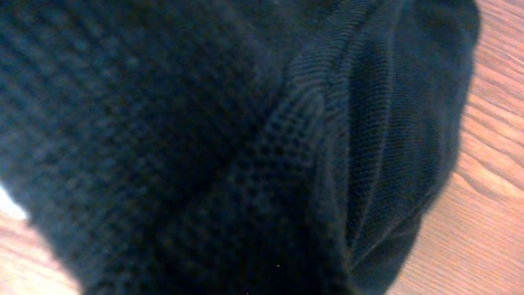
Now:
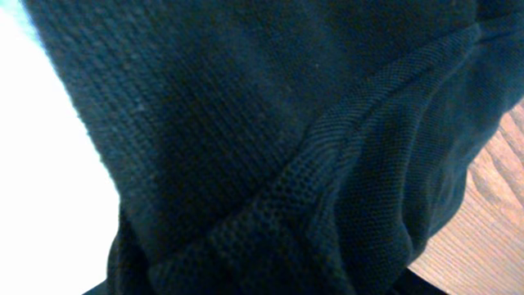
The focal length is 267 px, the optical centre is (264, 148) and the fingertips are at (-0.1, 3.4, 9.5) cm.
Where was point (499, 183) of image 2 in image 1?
[498, 182]
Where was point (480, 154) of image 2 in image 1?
[463, 159]
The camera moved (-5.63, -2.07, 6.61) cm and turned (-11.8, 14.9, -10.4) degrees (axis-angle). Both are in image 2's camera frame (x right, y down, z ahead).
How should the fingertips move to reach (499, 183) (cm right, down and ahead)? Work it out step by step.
Match in image 1: (498, 182)
Lens distortion: small
Corrected for the turn = (498, 182) rotated by (11.8, -14.9, 10.4) degrees = (390, 155)
Shift in x = 390 - 499 = -109 px
Pixels from centre = 390 - 264 = 126 px
Depth = (focal length * move right - pixels from centre * move ahead) / shift = (267 * (-5.63) - 126 * 6.61) / (-109) = (-1503.21 - 832.86) / (-109) = -2336.07 / (-109) = 21.4 cm
Right of the camera: about 19.2 cm
Down from the camera: about 2.9 cm
From the fingertips = (right, down, depth) - fingertips = (19.2, 2.9, 21.4) - (-0.1, 3.4, 9.5) = (19.3, -0.5, 11.9) cm
Between the fingers? no
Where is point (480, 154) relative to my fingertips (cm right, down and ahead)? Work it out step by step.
Match in image 1: (463, 159)
Lens distortion: small
Corrected for the turn = (463, 159) rotated by (11.8, -14.9, 10.4) degrees = (371, 131)
Shift in x = 371 - 480 = -109 px
Pixels from centre = 371 - 264 = 107 px
Depth = (focal length * move right - pixels from centre * move ahead) / shift = (267 * (-5.63) - 107 * 6.61) / (-109) = (-1503.21 - 707.27) / (-109) = -2210.48 / (-109) = 20.3 cm
Right of the camera: about 16.7 cm
Down from the camera: about 0.5 cm
From the fingertips = (right, down, depth) - fingertips = (16.7, 0.5, 20.3) - (-0.1, 3.4, 9.5) = (16.8, -2.9, 10.8) cm
Between the fingers? no
